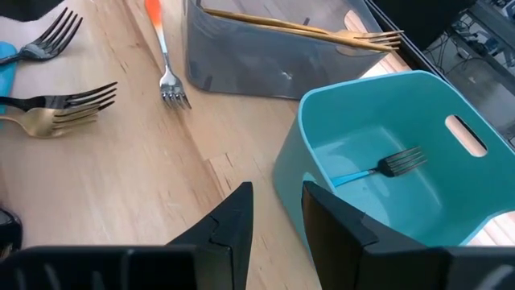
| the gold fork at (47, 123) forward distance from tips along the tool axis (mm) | 86 |
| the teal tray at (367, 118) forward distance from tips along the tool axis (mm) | 174 |
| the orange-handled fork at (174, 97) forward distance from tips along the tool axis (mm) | 144 |
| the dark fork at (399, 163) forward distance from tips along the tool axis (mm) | 160 |
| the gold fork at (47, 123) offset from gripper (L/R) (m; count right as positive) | -0.16 |
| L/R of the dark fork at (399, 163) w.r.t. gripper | right |
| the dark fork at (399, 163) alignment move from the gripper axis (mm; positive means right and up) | 144, -60 |
